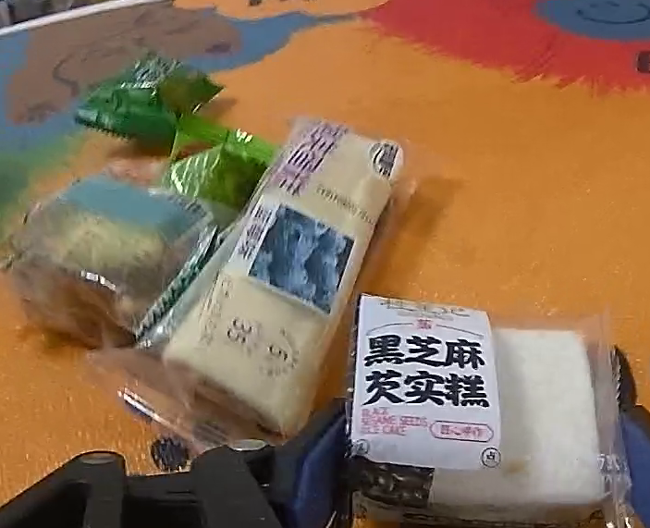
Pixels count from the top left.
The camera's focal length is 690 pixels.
the spot at (208, 299) vs the spot at (216, 67), which is further away
a: the spot at (216, 67) b: the spot at (208, 299)
a: the spot at (216, 67)

Need depth of the spot at (471, 204) from the camera.
a: 502 mm b: 240 mm
b: 240 mm

I need the depth offset of the spot at (182, 159) relative to the spot at (386, 473), please.
a: 427 mm b: 61 mm c: 223 mm d: 116 mm
d: 116 mm

Depth check: which is nearer the camera, the spot at (493, 412) or the spot at (462, 78)?
a: the spot at (493, 412) b: the spot at (462, 78)
a: the spot at (493, 412)

